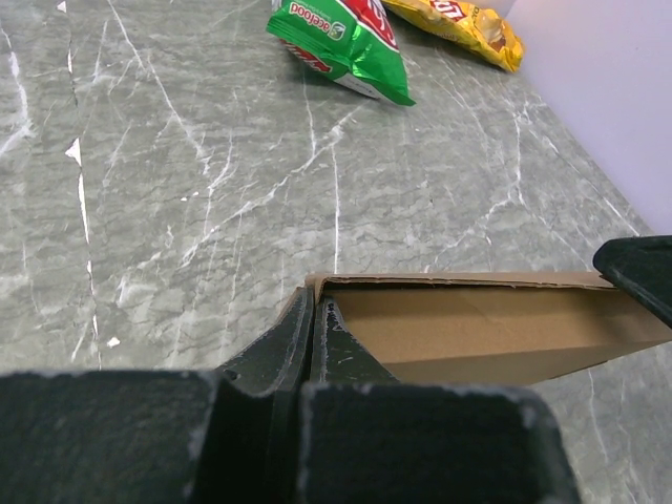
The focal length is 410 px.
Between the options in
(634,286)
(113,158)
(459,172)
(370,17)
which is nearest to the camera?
(634,286)

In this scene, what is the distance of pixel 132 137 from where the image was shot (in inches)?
13.31

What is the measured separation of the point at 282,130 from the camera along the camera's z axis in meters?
0.395

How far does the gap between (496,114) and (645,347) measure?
40.9 centimetres

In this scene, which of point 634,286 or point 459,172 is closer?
point 634,286

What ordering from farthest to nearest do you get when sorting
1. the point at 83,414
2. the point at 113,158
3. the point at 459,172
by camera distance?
the point at 459,172 > the point at 113,158 > the point at 83,414

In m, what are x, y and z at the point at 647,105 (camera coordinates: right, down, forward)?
(0.399, -0.190, 0.519)

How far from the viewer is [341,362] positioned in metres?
0.085

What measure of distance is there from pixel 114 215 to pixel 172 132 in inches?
3.88

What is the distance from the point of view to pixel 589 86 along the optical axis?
0.579m

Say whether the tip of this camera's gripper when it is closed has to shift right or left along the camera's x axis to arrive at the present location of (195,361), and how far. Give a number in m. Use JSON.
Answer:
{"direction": "left", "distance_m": 0.081}

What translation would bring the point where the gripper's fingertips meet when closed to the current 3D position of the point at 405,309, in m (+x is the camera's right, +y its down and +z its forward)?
(0.035, 0.004, 0.016)

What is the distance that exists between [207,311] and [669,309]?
245 mm

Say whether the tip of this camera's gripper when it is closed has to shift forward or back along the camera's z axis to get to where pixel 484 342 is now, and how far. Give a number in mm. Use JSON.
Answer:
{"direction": "forward", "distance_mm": 22}

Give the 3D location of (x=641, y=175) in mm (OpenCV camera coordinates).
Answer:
(400, -103, 530)

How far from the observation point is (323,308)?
12.7cm

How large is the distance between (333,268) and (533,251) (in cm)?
21.8

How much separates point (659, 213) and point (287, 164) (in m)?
0.471

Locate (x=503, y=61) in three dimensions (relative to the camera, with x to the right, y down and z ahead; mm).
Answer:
(245, -280, 591)

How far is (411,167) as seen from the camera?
0.423 meters

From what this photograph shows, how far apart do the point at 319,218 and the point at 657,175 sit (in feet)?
1.508

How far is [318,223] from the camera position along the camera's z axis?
13.64 inches

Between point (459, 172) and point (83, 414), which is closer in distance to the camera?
point (83, 414)

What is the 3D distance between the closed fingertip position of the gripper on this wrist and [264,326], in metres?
0.144

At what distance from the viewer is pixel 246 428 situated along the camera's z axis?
0.154 ft

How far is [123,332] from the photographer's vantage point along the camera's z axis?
0.254 metres
